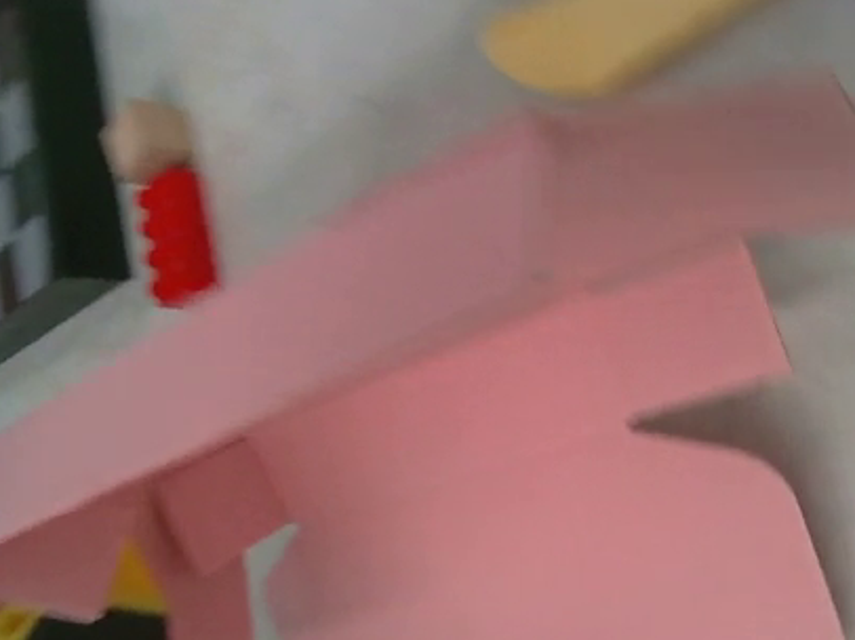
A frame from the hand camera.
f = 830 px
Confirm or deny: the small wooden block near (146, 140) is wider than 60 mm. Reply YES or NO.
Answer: NO.
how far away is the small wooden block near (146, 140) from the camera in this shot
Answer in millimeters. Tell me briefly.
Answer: Looks like 406 mm.
